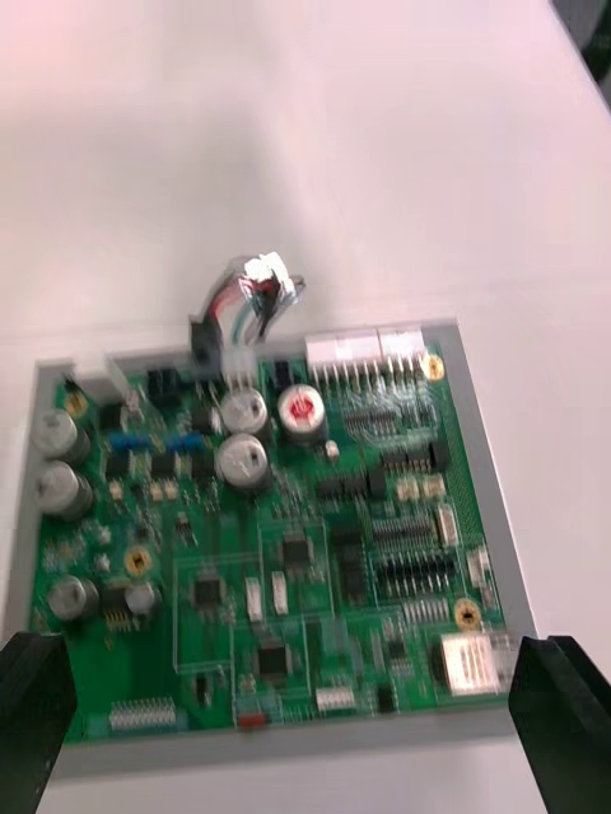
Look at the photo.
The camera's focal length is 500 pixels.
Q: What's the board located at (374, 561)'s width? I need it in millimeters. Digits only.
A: 174
